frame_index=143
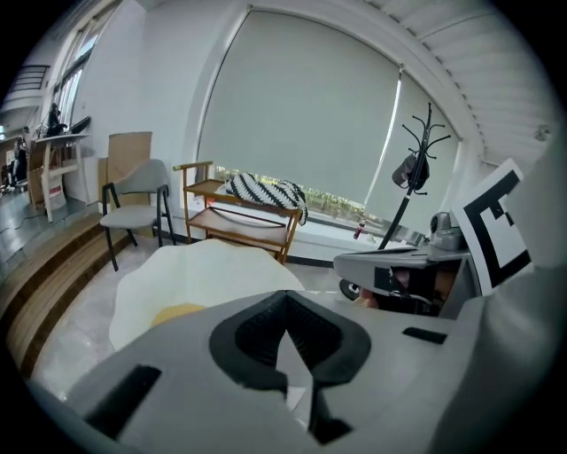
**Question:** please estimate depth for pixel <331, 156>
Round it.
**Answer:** 109 cm

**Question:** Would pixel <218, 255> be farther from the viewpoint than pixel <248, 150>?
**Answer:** nope

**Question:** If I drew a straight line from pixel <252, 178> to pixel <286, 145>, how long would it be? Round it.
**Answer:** 60 cm

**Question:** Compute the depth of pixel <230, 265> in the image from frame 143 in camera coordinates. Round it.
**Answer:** 64 cm

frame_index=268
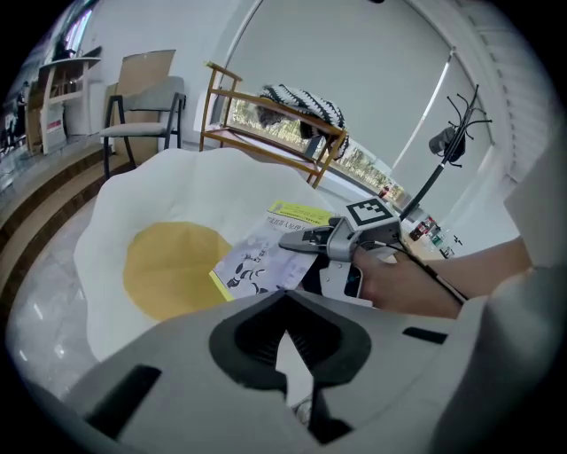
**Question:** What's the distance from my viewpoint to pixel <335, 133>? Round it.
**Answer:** 51 cm

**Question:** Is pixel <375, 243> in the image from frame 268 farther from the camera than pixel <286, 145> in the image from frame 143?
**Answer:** nope

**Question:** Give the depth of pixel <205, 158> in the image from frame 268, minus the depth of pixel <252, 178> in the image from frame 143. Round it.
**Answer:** -22 cm

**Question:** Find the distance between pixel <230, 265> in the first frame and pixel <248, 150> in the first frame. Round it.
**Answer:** 94 cm

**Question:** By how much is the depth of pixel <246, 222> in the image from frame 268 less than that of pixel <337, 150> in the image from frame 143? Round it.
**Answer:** 57 cm

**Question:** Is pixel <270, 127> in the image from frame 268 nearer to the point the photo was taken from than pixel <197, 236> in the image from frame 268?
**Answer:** nope

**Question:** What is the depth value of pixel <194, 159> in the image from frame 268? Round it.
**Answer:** 43 cm

